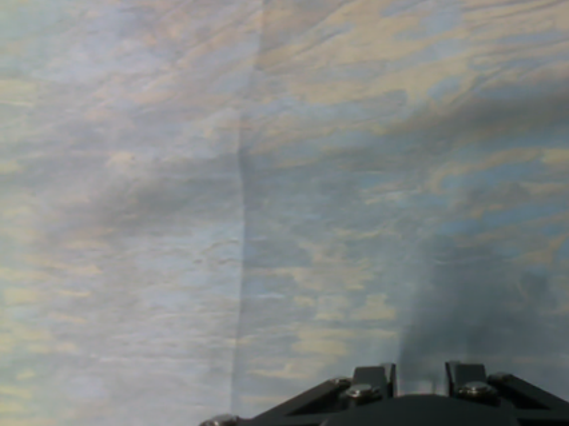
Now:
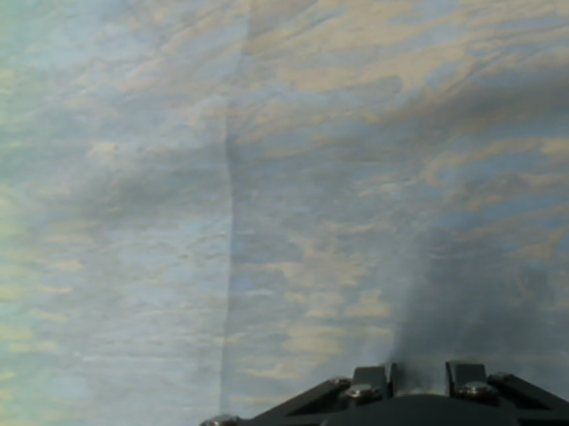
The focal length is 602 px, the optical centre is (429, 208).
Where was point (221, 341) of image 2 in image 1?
[232, 343]
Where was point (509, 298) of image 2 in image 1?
[511, 302]
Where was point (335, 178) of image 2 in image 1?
[343, 186]
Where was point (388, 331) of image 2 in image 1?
[393, 334]
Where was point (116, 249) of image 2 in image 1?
[133, 254]
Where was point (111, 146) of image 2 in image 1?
[128, 156]
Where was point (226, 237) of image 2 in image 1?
[238, 243]
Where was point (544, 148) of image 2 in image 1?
[544, 158]
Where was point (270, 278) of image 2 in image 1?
[280, 283]
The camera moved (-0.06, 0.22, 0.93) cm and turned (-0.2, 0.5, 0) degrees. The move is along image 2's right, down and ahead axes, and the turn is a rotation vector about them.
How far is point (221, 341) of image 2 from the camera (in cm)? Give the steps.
In image 1: (232, 343)
Lens distortion: small
Without the rotation = (232, 343) rotated by (0.2, -0.5, 0) degrees = (226, 341)
Shift in x = 226 - 221 = 5 px, too small to triangulate
Estimated depth ≈ 25.9 cm
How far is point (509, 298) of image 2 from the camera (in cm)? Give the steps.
In image 1: (511, 302)
Lens distortion: small
Without the rotation = (511, 302) rotated by (0.2, -0.5, 0) degrees = (506, 300)
Shift in x = 506 - 509 = -3 px, too small to triangulate
Estimated depth ≈ 26.0 cm
